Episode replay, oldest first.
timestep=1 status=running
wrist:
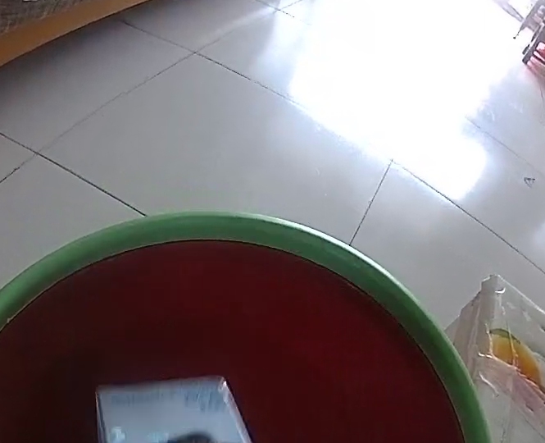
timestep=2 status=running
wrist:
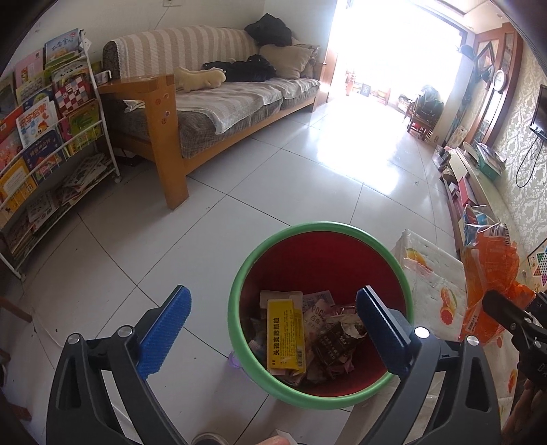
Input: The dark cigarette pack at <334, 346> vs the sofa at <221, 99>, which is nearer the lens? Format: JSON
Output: {"result": "dark cigarette pack"}
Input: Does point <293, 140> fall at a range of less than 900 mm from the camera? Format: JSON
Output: {"result": false}
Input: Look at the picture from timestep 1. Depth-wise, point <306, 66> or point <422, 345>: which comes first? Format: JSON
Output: {"result": "point <422, 345>"}
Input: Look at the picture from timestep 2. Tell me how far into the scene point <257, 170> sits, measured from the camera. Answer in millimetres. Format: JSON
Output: {"result_mm": 1152}
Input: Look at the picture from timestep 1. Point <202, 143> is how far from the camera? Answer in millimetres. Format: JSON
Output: {"result_mm": 1052}
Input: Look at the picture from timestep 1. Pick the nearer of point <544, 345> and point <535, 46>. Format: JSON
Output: {"result": "point <544, 345>"}
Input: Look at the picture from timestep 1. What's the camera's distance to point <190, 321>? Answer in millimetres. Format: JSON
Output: {"result_mm": 262}
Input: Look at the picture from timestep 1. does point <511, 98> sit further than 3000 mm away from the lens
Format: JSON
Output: {"result": false}
